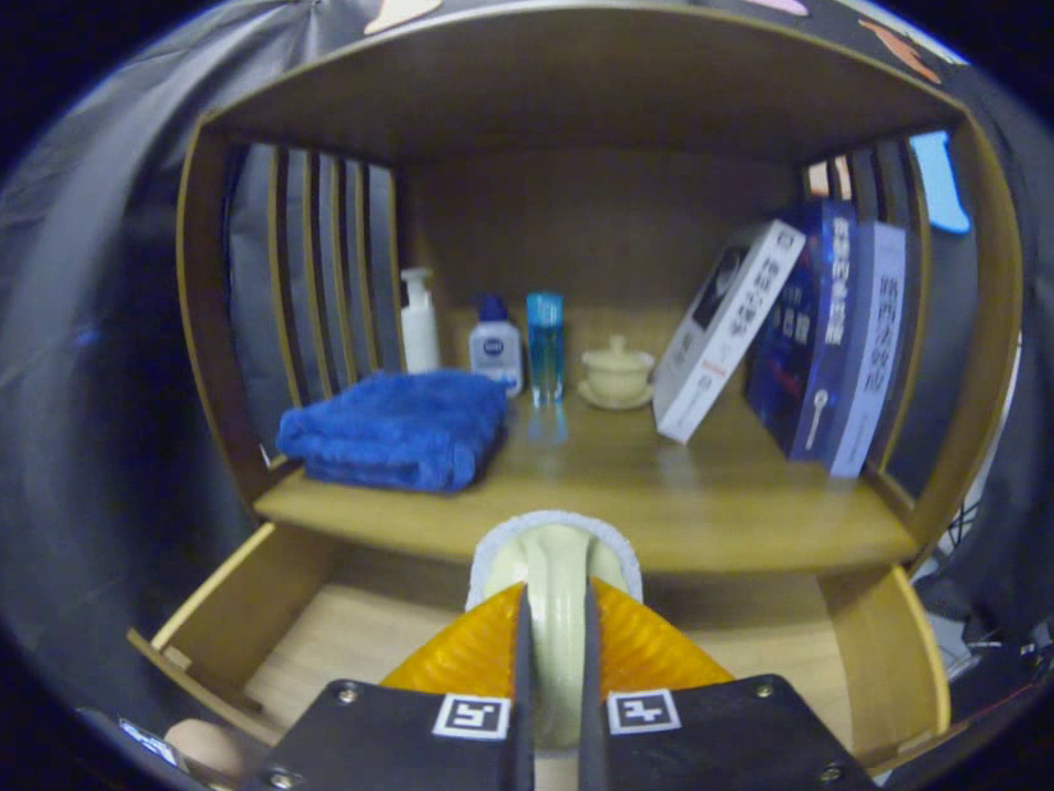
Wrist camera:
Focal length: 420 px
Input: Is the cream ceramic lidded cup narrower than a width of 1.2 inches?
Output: No
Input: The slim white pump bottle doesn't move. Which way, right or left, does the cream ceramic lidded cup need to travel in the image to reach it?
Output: Left
